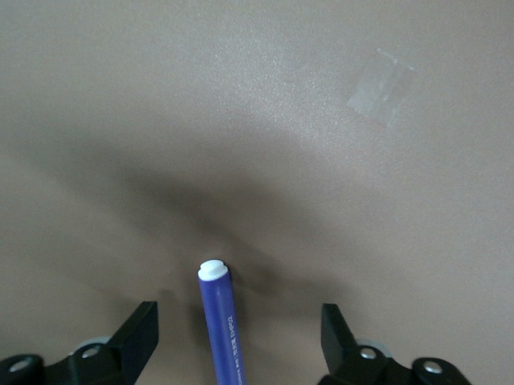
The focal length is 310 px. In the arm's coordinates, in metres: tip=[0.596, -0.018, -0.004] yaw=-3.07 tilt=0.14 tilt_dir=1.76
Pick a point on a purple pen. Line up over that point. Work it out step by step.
Purple pen: pixel (213, 273)
Going straight down, the gripper lands at: (239, 313)
Gap right in the image ≈ -0.012 m
Gap up in the image ≈ 0.026 m
Image right, in the arm's axes = (cos(yaw), sin(yaw)) = (cos(-3.07), sin(-3.07)) = (-0.997, -0.072)
Image up, in the arm's axes = (-sin(yaw), cos(yaw)) = (0.072, -0.997)
Move = gap right * image right + gap up * image up = -0.012 * (-0.997, -0.072) + 0.026 * (0.072, -0.997) = (0.014, -0.025) m
Goal = tip + move = (0.596, -0.018) + (0.014, -0.025) = (0.610, -0.043) m
Distance to move = sqrt(0.014^2 + (-0.025)^2) = 0.029 m
Lined up to begin with (within 0.02 m)? 0.029 >= 0.02, so no
